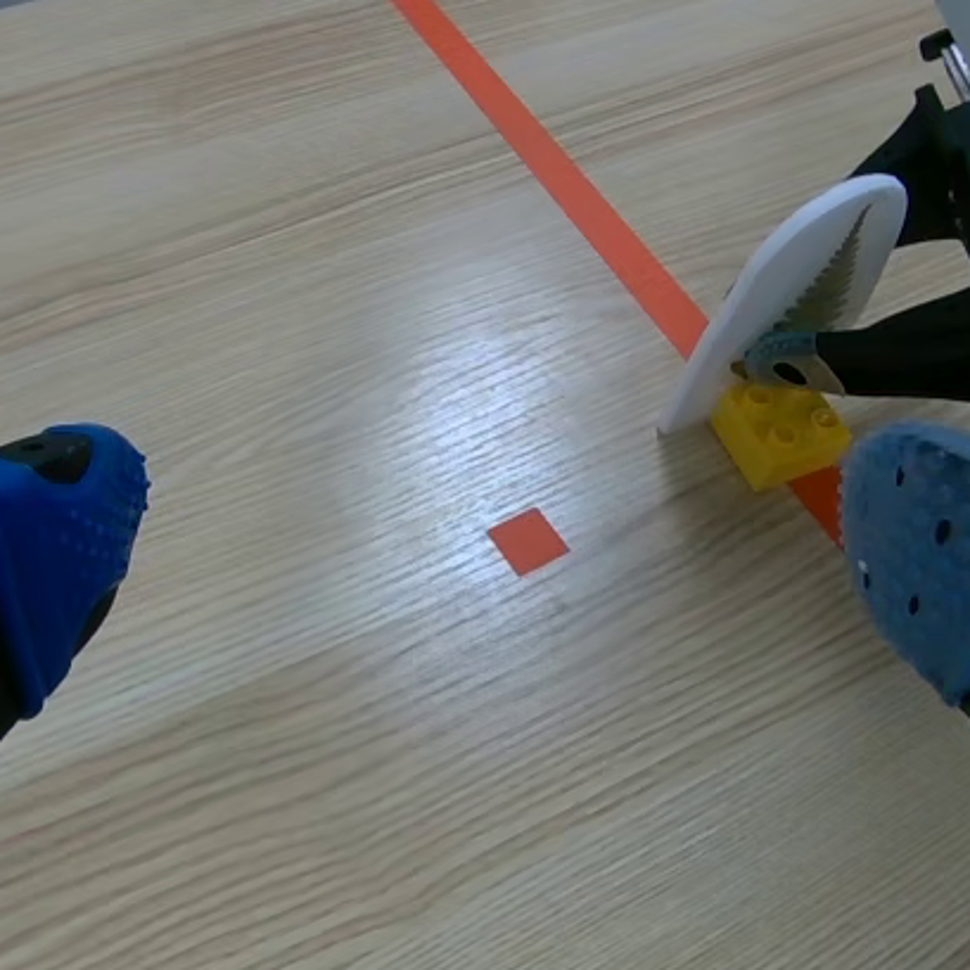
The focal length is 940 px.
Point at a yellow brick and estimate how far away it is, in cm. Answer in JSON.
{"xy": [783, 432], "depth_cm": 30.7}
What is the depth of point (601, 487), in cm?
31.7
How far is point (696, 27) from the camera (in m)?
0.467
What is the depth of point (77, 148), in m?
0.415
